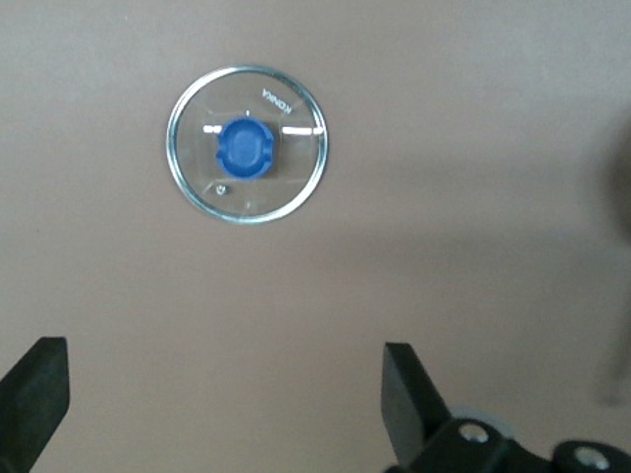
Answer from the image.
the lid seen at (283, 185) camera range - 58.2 cm
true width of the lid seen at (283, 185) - 17.6 cm
